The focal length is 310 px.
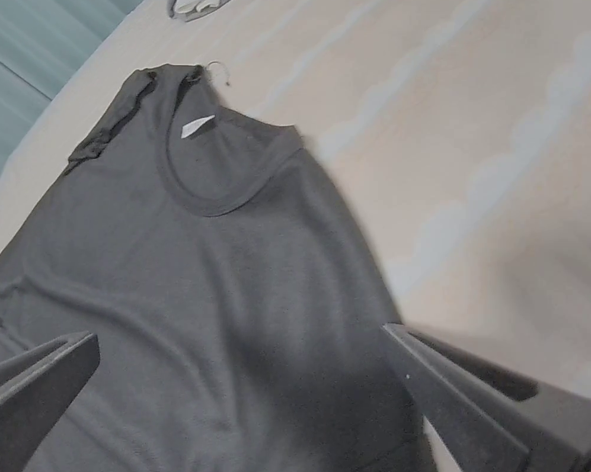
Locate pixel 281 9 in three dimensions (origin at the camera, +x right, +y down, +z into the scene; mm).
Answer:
(-5, -217, 248)

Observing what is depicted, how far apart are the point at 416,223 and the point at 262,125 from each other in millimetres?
111

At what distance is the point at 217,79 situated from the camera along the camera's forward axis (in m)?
0.250

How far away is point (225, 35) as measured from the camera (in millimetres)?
284

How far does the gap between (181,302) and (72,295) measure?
134mm

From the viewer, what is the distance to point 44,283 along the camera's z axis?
247mm

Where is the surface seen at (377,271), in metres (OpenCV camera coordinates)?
(0.032, 0.014, 0.122)

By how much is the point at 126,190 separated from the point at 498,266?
265mm

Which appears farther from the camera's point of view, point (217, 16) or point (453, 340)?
point (217, 16)

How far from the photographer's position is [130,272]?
0.192 meters

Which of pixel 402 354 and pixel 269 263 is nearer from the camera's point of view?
pixel 402 354

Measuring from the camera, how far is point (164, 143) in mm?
238

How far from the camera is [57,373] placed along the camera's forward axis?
63 millimetres

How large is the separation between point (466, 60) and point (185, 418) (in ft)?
0.728

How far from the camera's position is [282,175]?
0.160m

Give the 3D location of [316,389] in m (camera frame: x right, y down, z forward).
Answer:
(0.009, 0.056, 0.111)

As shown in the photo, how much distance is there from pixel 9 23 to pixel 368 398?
5.971 ft

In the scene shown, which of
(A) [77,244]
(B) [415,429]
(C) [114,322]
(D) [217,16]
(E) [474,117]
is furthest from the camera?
(D) [217,16]

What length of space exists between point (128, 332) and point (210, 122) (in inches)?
6.29

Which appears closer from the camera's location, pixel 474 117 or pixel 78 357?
pixel 78 357

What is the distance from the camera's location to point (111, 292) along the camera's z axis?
0.194 metres

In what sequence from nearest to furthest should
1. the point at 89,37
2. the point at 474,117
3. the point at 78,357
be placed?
the point at 78,357, the point at 474,117, the point at 89,37

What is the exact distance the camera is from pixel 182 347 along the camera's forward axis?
147mm
